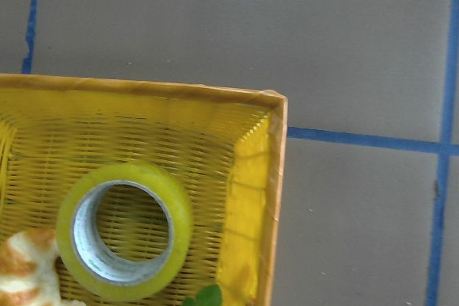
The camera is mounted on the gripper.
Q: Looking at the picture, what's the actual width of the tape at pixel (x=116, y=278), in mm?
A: The tape at pixel (x=116, y=278) has a width of 108 mm.
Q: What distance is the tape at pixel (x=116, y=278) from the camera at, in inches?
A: In this image, the depth of the tape at pixel (x=116, y=278) is roughly 11.5 in.
